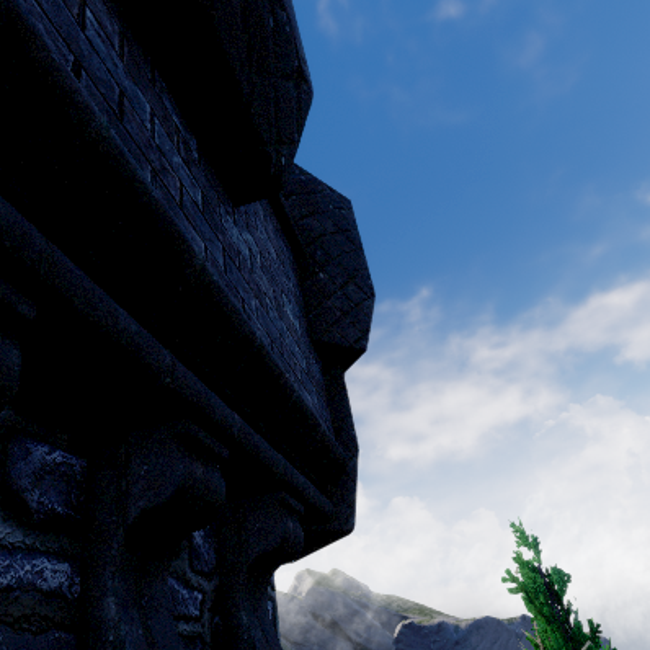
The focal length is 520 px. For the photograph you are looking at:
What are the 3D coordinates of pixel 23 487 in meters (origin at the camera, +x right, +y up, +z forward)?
(-0.85, -0.46, 1.43)

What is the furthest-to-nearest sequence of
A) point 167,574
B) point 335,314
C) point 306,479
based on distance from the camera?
point 335,314 → point 306,479 → point 167,574

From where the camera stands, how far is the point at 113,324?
1.37m

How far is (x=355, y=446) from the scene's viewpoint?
3.81 meters

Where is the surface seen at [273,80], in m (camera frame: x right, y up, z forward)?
(-0.24, 1.09, 2.55)

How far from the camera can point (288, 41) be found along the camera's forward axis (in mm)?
2694

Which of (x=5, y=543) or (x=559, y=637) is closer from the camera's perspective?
(x=5, y=543)

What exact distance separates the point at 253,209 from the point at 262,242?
203 millimetres

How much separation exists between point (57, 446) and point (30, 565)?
38 centimetres

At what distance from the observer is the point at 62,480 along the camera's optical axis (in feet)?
5.21

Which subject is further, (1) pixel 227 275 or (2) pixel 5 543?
(1) pixel 227 275

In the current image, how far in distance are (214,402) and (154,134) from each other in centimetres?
95

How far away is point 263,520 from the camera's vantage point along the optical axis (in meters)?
2.48

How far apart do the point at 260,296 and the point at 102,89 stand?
1.31 m

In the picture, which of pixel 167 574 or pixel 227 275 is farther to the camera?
pixel 227 275

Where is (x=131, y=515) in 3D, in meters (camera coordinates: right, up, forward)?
(-0.61, -0.61, 1.58)

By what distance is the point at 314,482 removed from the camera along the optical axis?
3.25 metres

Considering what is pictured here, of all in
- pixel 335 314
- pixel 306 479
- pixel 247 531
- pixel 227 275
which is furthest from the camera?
pixel 335 314

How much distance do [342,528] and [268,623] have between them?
0.99m

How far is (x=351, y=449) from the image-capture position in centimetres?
378

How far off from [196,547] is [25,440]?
3.51 ft

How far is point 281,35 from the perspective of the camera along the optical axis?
8.60 feet

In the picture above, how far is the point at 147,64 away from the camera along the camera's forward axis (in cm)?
206
